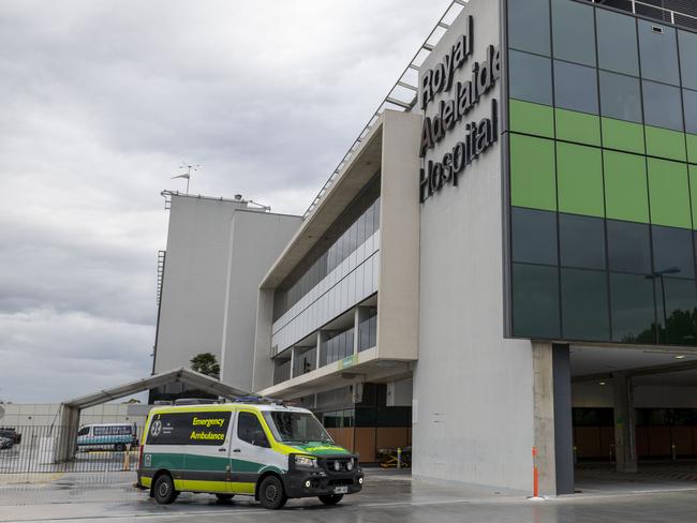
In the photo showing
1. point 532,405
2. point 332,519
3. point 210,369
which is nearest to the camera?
point 332,519

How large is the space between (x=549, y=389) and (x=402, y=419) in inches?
691

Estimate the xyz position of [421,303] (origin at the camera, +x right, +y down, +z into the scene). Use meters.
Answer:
(2.69, 1.55, 25.16)

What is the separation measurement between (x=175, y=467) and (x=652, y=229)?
47.8 ft

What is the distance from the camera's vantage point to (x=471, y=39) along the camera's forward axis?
2281 centimetres

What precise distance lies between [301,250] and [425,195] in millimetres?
18810

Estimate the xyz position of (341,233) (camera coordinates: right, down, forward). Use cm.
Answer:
(-37, -151, 3644)

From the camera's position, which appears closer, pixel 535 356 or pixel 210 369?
pixel 535 356

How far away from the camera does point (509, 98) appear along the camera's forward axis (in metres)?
19.6

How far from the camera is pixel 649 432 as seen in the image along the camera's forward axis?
3588cm

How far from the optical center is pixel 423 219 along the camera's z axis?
84.1 ft

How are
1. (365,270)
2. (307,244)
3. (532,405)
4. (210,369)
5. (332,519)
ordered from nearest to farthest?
1. (332,519)
2. (532,405)
3. (365,270)
4. (307,244)
5. (210,369)

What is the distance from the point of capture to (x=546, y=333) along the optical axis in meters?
18.0

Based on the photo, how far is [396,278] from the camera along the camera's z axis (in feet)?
83.4

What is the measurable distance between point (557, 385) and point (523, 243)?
3.87 m

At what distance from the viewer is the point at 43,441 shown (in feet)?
114

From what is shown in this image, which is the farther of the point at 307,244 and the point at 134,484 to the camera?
the point at 307,244

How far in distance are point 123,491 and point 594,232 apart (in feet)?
49.5

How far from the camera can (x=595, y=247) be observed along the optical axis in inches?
754

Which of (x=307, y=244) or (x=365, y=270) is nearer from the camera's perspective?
(x=365, y=270)

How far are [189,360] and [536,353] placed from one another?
54721mm

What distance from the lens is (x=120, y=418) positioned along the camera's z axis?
73375mm

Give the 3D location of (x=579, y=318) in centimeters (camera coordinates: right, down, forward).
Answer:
(618, 153, 1838)
